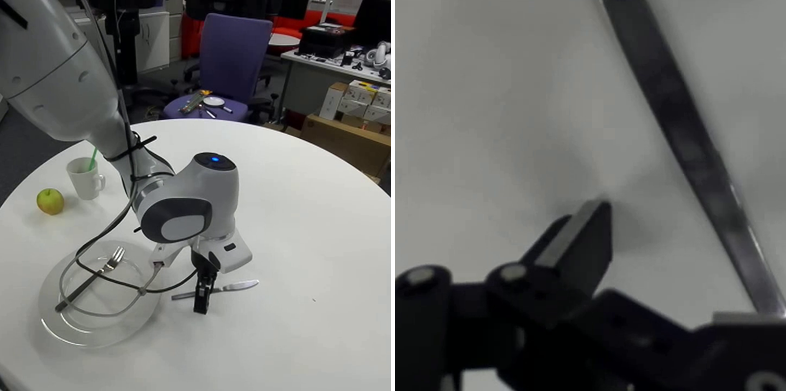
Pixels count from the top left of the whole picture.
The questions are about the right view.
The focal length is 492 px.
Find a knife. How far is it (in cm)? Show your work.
Pixel: (674, 109)
Edges: (676, 160), (713, 142)
Apparent size = √((713 - 676)² + (160 - 142)²) = 41 px
True size ≈ 1.1 cm
Depth = focal length · true size / apparent size = 492 · 1.1 / 41 = 13.2 cm
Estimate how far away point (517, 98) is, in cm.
13.5
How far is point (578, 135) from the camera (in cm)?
13.7
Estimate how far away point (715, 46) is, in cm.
12.4
